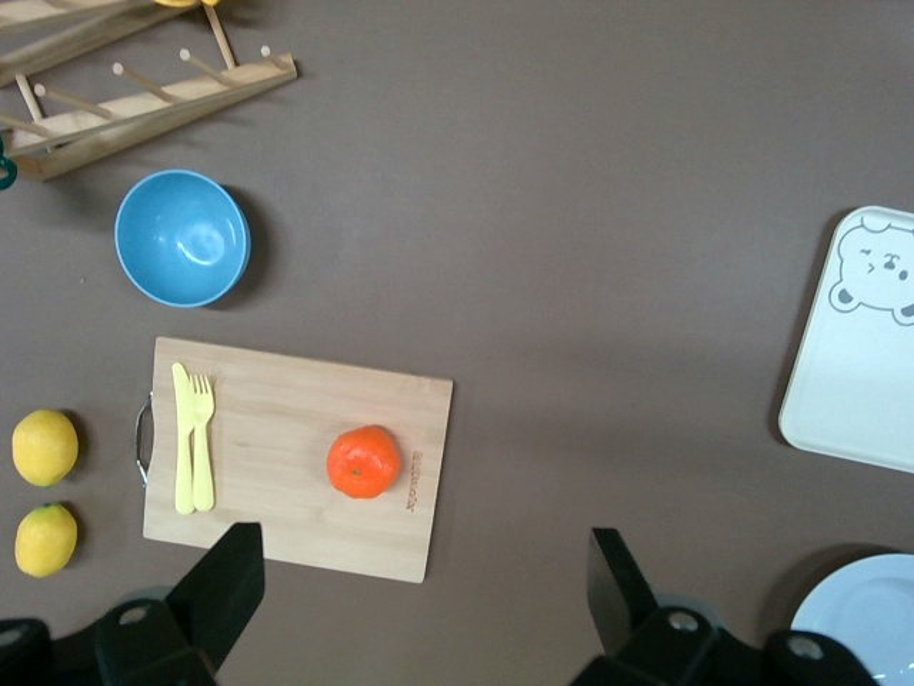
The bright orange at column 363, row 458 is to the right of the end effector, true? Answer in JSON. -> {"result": false}
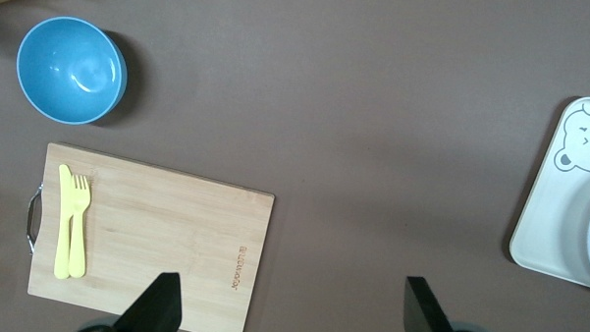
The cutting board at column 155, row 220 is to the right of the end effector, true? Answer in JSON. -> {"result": false}
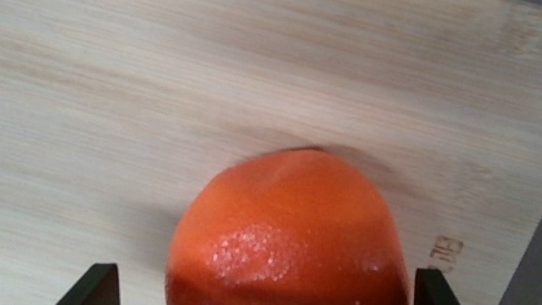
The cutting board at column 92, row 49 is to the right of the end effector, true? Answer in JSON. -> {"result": false}
